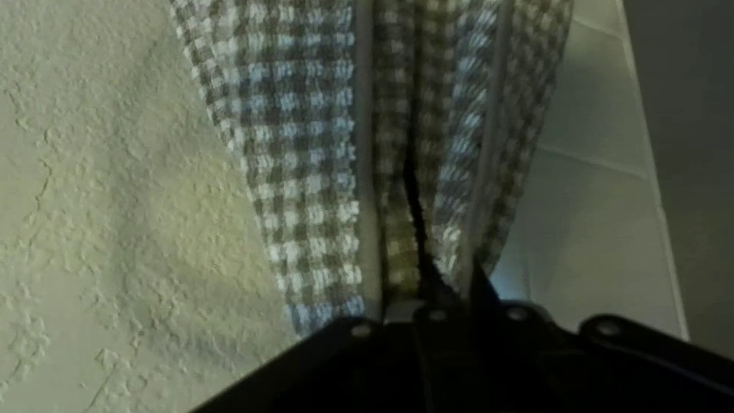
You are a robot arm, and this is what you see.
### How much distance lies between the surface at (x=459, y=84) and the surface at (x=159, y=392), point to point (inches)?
Approx. 6.1 inches

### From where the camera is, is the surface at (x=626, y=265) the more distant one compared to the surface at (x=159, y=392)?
Yes

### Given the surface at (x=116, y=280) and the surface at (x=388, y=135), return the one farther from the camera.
The surface at (x=116, y=280)

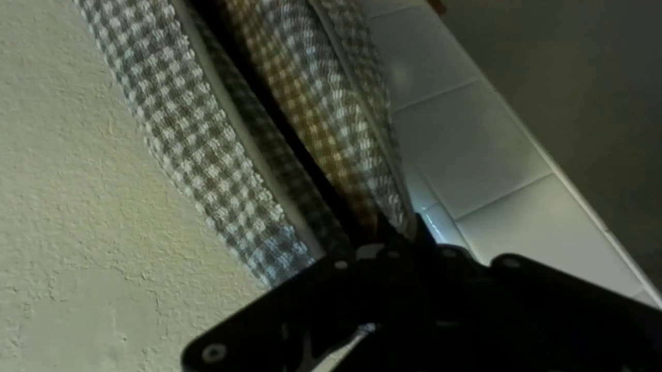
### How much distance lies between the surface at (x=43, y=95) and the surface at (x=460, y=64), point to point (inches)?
Approx. 14.7 inches

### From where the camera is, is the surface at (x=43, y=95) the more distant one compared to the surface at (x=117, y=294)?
Yes

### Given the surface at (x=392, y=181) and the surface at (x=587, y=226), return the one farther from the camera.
The surface at (x=587, y=226)

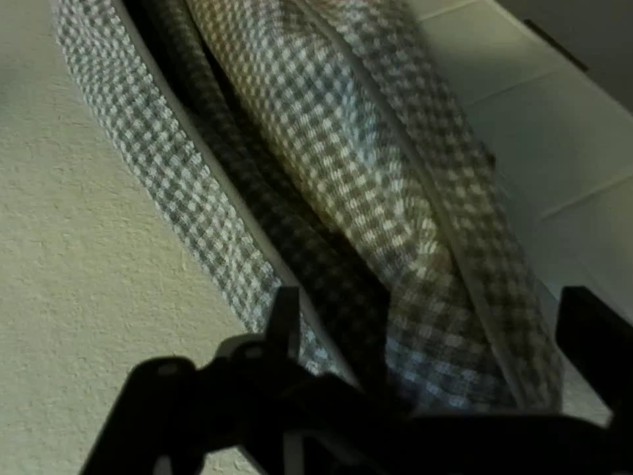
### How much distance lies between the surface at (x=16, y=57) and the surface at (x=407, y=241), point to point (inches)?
Approx. 17.9 inches

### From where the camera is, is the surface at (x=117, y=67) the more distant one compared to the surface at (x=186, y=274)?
No

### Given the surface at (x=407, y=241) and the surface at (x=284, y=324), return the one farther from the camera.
The surface at (x=407, y=241)

